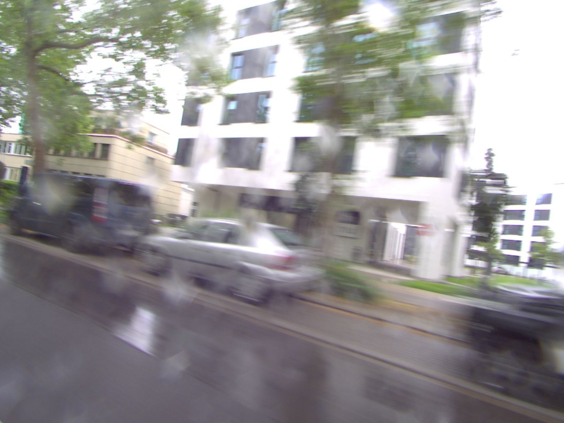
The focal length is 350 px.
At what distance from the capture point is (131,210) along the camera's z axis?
9.30 m

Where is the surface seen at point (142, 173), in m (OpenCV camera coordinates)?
(-14.00, -3.66, 35.40)

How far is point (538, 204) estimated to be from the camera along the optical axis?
67.3 m

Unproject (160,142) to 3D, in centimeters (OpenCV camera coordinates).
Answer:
(-1342, -733, 3927)

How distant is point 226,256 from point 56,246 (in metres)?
6.17

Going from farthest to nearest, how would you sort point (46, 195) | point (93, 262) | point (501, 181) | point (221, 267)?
1. point (501, 181)
2. point (46, 195)
3. point (93, 262)
4. point (221, 267)

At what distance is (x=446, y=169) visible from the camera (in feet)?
55.6

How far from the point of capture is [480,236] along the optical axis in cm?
1297

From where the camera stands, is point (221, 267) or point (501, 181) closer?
point (221, 267)

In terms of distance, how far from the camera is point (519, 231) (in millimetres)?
70187

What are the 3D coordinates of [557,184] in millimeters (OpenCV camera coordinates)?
(52158, -4942, 64747)

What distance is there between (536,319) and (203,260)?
210 inches

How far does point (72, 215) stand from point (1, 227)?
16.2 ft

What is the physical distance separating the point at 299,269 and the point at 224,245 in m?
1.54

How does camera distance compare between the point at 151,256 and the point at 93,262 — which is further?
the point at 93,262

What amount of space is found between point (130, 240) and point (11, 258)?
2.50 meters

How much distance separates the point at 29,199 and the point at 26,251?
8.36 feet

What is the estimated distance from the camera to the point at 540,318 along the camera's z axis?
3.67 metres

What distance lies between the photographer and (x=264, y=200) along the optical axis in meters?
26.2

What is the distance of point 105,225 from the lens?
8.82 m

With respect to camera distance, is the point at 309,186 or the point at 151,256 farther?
the point at 309,186

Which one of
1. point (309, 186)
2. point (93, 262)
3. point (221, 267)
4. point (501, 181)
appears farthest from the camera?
point (309, 186)

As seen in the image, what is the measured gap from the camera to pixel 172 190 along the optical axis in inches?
1563
